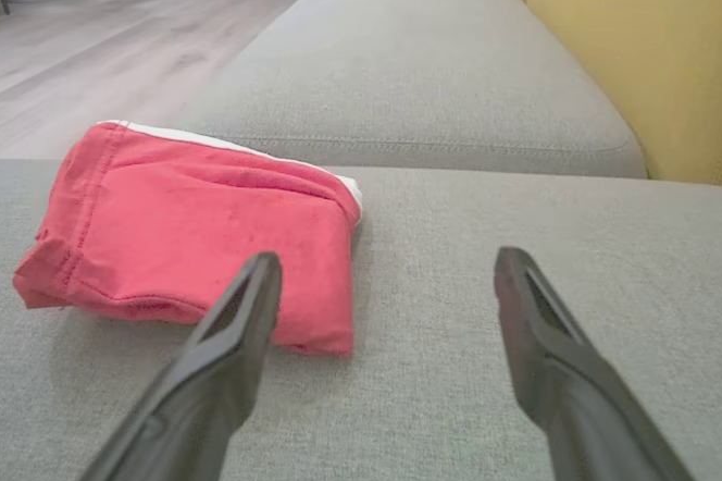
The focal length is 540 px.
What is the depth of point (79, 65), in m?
1.945
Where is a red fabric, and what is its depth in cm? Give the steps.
Location: (169, 209)
Opposite edges: (48, 212), (349, 260)
Span in the image = √((349 - 48)² + (260 - 212)²) = 305 px
Physical span ≈ 13.8 cm
Depth = focal length × physical span / span in the image = 540 × 13.8 / 305 = 24.4 cm
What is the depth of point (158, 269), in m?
0.230
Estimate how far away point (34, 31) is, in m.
2.366
